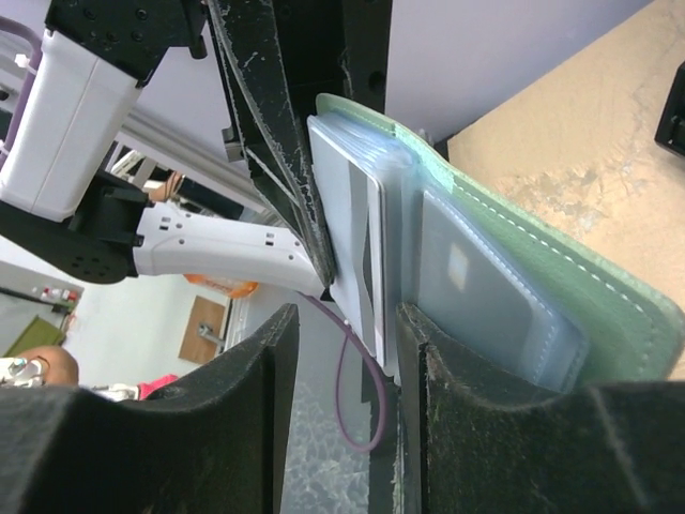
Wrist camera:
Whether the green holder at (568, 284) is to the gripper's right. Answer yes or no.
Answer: yes
